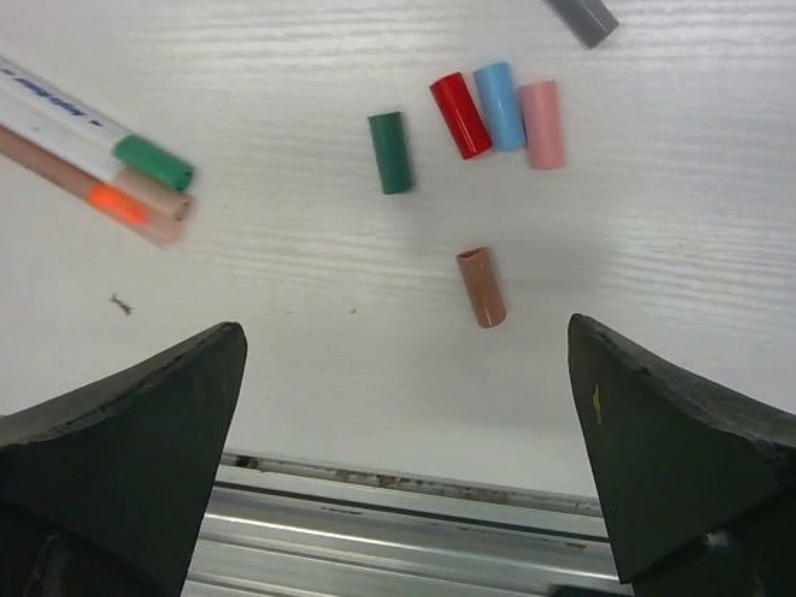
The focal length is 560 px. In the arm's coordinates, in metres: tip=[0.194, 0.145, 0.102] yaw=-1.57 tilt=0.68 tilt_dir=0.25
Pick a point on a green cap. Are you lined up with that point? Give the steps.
Green cap: at (135, 151)
Going straight down, the gripper lands at: (450, 264)
Error right in the picture: about -0.129 m
Error up in the picture: about 0.047 m
Picture right, in the arm's axes = (cos(yaw), sin(yaw)) = (cos(-1.57), sin(-1.57)) = (0.001, -1.000)
Picture up, in the arm's axes = (-sin(yaw), cos(yaw)) = (1.000, 0.001)
Move = error right * picture right + error up * picture up = -0.129 * (0.001, -1.000) + 0.047 * (1.000, 0.001) = (0.047, 0.129) m
New position = tip + move = (0.194, 0.145) + (0.047, 0.129) = (0.241, 0.274) m
Length of the move = sqrt(0.047^2 + 0.129^2) = 0.137 m
Lined up (within 0.02 m)? 0.137 >= 0.02, so no
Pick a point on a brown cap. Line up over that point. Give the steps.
Brown cap: at (476, 267)
Going straight down, the gripper lands at: (450, 264)
Error right in the picture: about 0.010 m
Error up in the picture: about 0.001 m
Picture right, in the arm's axes = (cos(yaw), sin(yaw)) = (cos(-1.57), sin(-1.57)) = (0.001, -1.000)
Picture up, in the arm's axes = (-sin(yaw), cos(yaw)) = (1.000, 0.001)
Move = error right * picture right + error up * picture up = 0.010 * (0.001, -1.000) + 0.001 * (1.000, 0.001) = (0.001, -0.010) m
New position = tip + move = (0.194, 0.145) + (0.001, -0.010) = (0.195, 0.135) m
Length of the move = sqrt(0.001^2 + (-0.010)^2) = 0.010 m
Lined up already (within 0.02 m)? 0.010 < 0.02, so yes
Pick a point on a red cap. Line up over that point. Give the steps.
Red cap: at (451, 92)
Going straight down, the gripper lands at: (450, 264)
Error right in the picture: about 0.002 m
Error up in the picture: about 0.066 m
Picture right, in the arm's axes = (cos(yaw), sin(yaw)) = (cos(-1.57), sin(-1.57)) = (0.001, -1.000)
Picture up, in the arm's axes = (-sin(yaw), cos(yaw)) = (1.000, 0.001)
Move = error right * picture right + error up * picture up = 0.002 * (0.001, -1.000) + 0.066 * (1.000, 0.001) = (0.066, -0.002) m
New position = tip + move = (0.194, 0.145) + (0.066, -0.002) = (0.260, 0.143) m
Length of the move = sqrt(0.066^2 + (-0.002)^2) = 0.066 m
Lined up already (within 0.02 m)? 0.066 >= 0.02, so no
